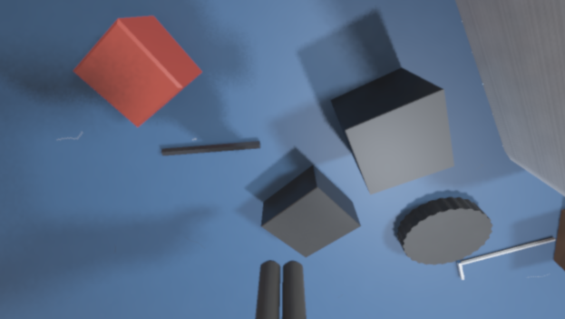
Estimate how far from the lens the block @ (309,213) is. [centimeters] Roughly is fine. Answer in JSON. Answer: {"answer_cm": 14}
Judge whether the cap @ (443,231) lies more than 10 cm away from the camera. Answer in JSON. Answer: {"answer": true}
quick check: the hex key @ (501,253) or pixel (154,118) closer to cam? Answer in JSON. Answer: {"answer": "pixel (154,118)"}
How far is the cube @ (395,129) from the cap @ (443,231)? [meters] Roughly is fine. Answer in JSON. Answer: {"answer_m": 0.11}
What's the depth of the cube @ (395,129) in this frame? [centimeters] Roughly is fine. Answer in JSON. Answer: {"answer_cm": 10}
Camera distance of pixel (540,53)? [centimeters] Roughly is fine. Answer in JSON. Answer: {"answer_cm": 8}
